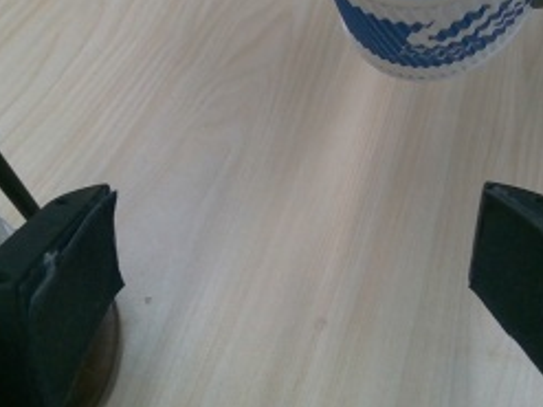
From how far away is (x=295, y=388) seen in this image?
0.221m

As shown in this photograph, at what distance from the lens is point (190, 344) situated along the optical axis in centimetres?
22.6

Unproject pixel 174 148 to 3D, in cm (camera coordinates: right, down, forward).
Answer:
(-5.7, -3.2, 27.7)

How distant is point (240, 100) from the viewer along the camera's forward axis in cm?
29.9

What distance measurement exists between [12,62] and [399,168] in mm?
253

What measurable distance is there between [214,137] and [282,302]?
0.106 metres

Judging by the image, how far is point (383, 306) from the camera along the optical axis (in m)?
0.243

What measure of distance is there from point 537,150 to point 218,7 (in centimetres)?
23.2

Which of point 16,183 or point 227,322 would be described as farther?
point 227,322

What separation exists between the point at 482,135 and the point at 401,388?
16.5 cm

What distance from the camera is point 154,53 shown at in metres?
0.311

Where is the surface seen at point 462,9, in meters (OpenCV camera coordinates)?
(0.044, -0.044, 0.109)

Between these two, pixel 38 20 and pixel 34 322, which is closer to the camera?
pixel 34 322

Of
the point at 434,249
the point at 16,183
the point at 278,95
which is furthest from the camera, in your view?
the point at 278,95

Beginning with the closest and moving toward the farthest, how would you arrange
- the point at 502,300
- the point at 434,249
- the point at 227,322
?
the point at 502,300 → the point at 227,322 → the point at 434,249

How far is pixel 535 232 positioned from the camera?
7.5 centimetres

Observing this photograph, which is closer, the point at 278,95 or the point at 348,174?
the point at 348,174

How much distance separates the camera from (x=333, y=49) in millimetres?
327

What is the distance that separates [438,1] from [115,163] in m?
0.208

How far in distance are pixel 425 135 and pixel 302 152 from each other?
0.079 metres

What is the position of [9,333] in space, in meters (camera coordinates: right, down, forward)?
(-0.035, 0.017, 0.063)

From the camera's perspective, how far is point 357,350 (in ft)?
0.759

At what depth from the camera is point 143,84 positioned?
0.298 metres
